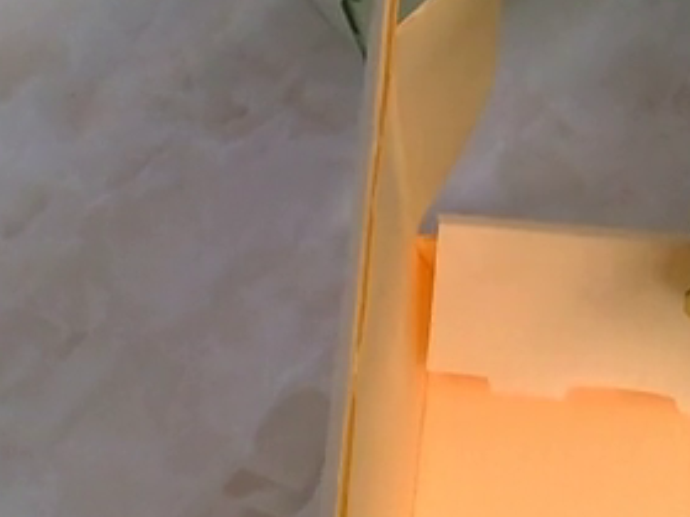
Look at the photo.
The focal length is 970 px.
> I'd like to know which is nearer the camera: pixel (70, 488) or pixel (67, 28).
pixel (70, 488)
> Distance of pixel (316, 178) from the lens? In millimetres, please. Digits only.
297
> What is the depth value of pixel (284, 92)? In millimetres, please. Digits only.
309
